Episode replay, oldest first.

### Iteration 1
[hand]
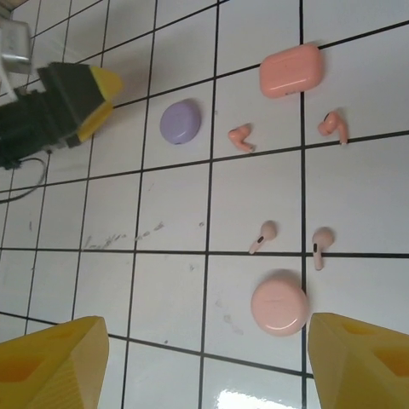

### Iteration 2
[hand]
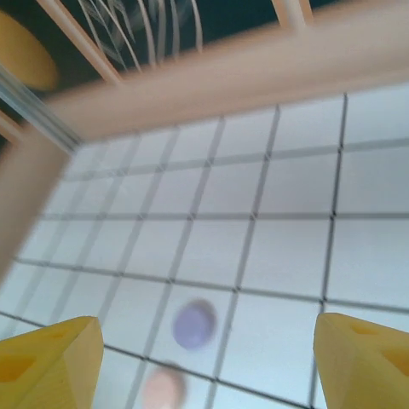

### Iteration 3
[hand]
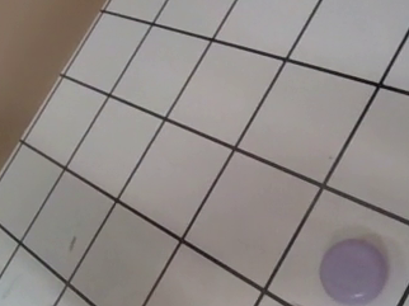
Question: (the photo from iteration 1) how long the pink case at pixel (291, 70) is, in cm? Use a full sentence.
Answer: The physical length of the pink case at pixel (291, 70) comes to roughly 6.2 cm.

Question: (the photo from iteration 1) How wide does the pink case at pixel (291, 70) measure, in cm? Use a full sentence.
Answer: The breadth of the pink case at pixel (291, 70) is about 4.3 cm.

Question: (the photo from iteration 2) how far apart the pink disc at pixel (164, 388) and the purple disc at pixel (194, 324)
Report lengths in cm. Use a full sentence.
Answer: The Euclidean distance from the pink disc at pixel (164, 388) to the purple disc at pixel (194, 324) measures 7.6 cm.

